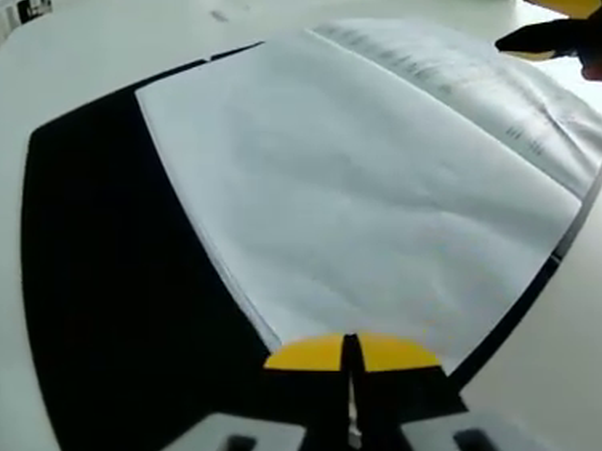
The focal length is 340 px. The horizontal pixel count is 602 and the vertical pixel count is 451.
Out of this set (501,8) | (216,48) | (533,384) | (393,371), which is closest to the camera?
(393,371)

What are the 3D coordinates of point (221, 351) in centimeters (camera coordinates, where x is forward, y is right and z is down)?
(12.7, -3.3, 5.1)

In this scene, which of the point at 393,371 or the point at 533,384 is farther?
the point at 533,384

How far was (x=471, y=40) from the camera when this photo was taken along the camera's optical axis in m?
0.32

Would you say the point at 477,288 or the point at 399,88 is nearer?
the point at 477,288

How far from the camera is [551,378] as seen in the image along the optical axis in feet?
0.35

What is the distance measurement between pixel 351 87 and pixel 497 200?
0.14 m

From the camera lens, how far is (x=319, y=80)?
243mm

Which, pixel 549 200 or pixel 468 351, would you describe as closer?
pixel 468 351

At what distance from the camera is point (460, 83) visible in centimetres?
23.9

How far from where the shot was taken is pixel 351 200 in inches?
6.71

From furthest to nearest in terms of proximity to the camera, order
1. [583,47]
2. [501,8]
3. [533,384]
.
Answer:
[501,8] > [583,47] > [533,384]

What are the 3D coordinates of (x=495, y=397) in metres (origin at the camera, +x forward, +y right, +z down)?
(0.108, 0.074, 0.073)

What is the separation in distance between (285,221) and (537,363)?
5.37 inches

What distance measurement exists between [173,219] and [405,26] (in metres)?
0.34

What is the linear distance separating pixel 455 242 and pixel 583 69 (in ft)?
0.60

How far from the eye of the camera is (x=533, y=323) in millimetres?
125

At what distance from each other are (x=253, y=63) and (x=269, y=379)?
25.8 cm

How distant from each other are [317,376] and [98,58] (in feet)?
1.34

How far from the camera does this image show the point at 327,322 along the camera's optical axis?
0.434 ft

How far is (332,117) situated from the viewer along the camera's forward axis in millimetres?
214

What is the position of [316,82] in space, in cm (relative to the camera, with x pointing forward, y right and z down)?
(24.2, 1.0, -10.9)

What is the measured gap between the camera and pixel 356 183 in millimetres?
177
